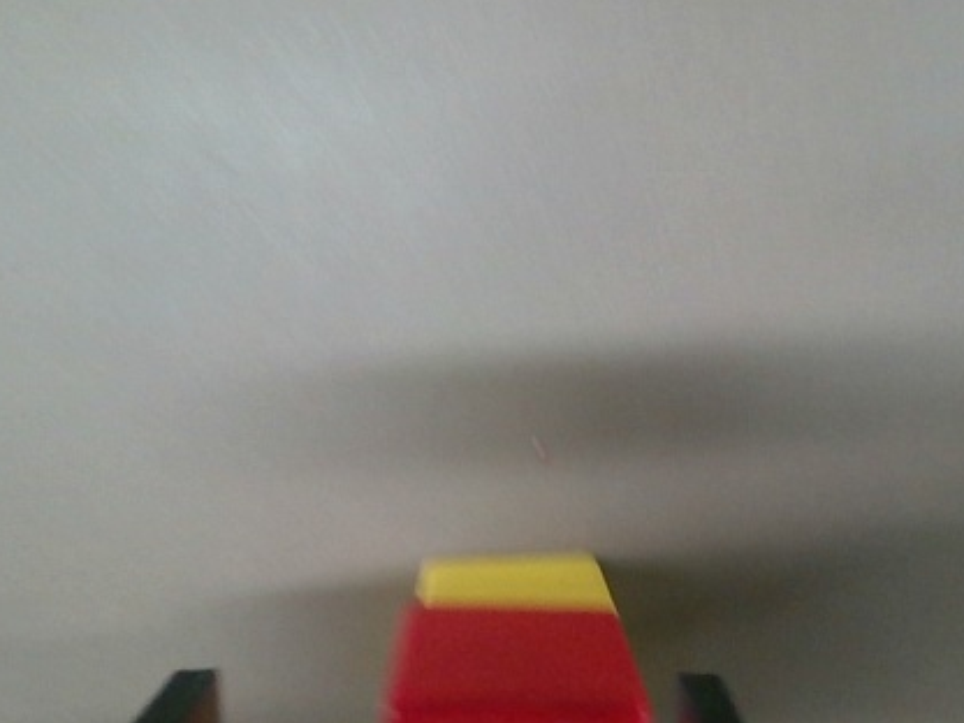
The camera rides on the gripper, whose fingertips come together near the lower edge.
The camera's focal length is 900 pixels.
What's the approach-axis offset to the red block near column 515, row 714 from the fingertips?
About 0.010 meters.
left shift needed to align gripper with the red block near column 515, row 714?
no
